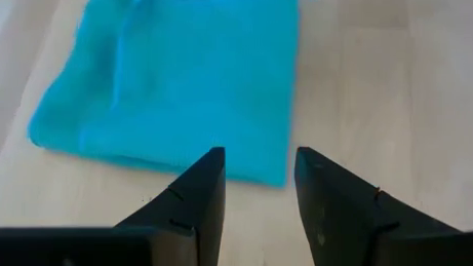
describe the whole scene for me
A blue-teal piece of fabric lies on a pale wood-look surface in the upper left and middle of the view. Two black gripper fingers come in from the bottom, and the right side of the surface is clear. The image is a bit blurry.
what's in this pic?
A bright blue-teal cloth lying on a light wood-look surface, with two black gripper fingers in the foreground.
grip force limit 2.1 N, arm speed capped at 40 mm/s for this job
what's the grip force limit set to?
The grip force limit is 2.1 N.
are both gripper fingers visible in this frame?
Yes, both fingers are in view along the bottom edge.
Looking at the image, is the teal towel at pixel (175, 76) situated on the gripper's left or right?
left
